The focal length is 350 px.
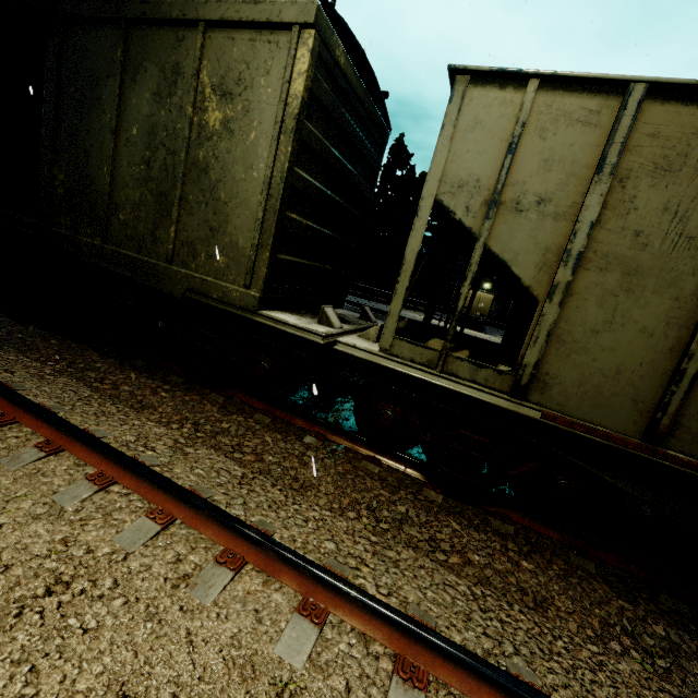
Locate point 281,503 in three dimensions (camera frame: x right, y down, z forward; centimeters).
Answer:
(-66, 151, 341)

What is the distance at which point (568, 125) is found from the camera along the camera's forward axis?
3100 mm

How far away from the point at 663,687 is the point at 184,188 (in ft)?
22.3

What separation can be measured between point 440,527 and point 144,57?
6838 millimetres

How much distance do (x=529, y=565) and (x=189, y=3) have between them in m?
7.30

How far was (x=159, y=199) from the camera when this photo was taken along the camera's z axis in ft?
15.7

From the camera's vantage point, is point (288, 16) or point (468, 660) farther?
point (288, 16)

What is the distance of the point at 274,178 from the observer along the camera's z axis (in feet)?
13.5

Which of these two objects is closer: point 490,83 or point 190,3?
point 490,83

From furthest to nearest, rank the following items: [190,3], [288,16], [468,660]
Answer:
[190,3], [288,16], [468,660]

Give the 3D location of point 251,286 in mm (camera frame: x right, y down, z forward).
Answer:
(-1239, -796, 4430)

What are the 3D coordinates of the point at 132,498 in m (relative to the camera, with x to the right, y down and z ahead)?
(-1.80, 1.25, 2.90)

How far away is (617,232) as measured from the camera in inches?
121

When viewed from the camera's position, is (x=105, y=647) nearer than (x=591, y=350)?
Yes

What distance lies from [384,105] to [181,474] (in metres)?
6.28

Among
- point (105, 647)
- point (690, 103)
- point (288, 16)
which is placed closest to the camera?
point (105, 647)

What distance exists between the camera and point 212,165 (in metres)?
4.43

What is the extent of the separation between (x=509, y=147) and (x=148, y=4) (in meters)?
4.86

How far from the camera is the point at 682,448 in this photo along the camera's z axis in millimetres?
3080

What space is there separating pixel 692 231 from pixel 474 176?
72.3 inches

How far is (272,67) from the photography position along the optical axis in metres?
3.99

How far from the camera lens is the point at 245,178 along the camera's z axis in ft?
14.0

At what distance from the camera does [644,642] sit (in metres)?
2.92
